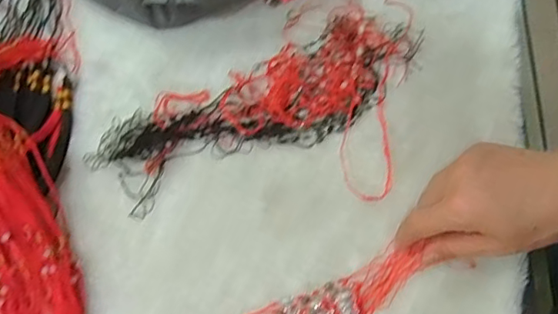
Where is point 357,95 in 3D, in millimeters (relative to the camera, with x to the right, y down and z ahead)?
(67, -53, 445)

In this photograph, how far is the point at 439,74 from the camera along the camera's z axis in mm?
451

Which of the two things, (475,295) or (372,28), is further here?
(372,28)

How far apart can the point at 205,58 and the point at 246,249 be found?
0.581 ft

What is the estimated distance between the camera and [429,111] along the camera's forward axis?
0.448 m

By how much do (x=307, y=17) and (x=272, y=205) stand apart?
0.175 m

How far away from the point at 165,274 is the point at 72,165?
0.125 meters

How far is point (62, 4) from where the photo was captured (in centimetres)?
49.6

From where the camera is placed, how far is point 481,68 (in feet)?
1.484

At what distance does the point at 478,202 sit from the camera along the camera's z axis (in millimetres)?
349

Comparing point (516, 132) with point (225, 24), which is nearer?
point (516, 132)

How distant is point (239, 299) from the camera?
0.423 m

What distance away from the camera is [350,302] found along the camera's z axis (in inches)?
16.03

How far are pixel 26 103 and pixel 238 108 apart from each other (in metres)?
0.187

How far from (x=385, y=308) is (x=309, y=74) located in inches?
8.05

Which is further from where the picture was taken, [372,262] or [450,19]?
[450,19]

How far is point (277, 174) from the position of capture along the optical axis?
0.440 m

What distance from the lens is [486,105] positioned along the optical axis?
44.3cm

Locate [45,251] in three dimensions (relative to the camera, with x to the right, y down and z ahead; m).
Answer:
(-0.184, 0.074, 0.421)

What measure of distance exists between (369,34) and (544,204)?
213 millimetres

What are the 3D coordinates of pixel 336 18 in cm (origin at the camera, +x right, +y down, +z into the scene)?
(5.2, -12.4, 46.8)
